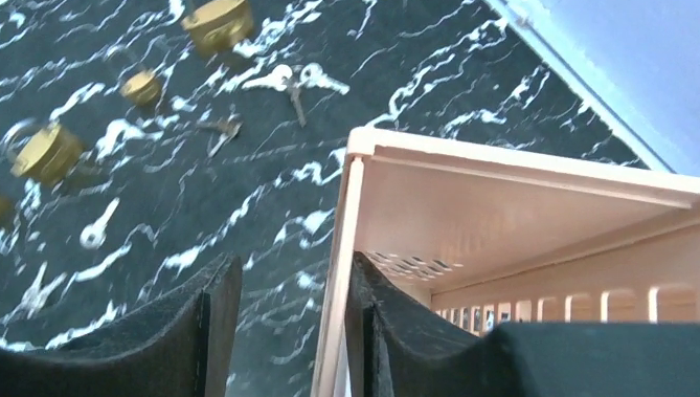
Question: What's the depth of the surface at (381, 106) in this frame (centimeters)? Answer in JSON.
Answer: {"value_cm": 40.0}

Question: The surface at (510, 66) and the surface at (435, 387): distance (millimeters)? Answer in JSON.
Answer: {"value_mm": 417}

